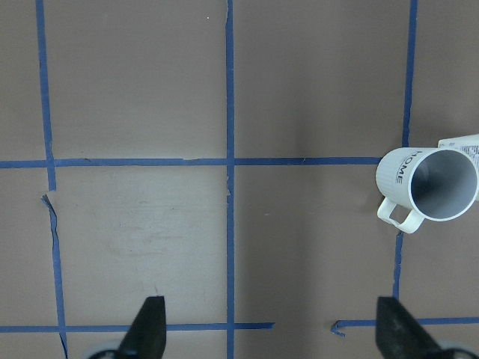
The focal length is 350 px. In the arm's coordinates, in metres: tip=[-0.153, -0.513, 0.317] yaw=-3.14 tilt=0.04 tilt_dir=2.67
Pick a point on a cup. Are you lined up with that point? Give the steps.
Cup: at (432, 182)
Going straight down, the gripper lands at: (243, 194)
Offset right in the image ~ 0.252 m
Offset up in the image ~ 0.017 m
Image right, in the arm's axes = (cos(yaw), sin(yaw)) = (cos(-3.14), sin(-3.14)) = (-1.000, -0.002)
Image up, in the arm's axes = (-sin(yaw), cos(yaw)) = (0.002, -1.000)
Move = offset right * image right + offset up * image up = 0.252 * (-1.000, -0.002) + 0.017 * (0.002, -1.000) = (-0.252, -0.018) m
Goal = tip + move = (-0.153, -0.513) + (-0.252, -0.018) = (-0.405, -0.531) m
Distance to move = sqrt((-0.252)**2 + (-0.018)**2) = 0.253 m
Lined up (within 0.02 m)? 0.253 >= 0.02, so no
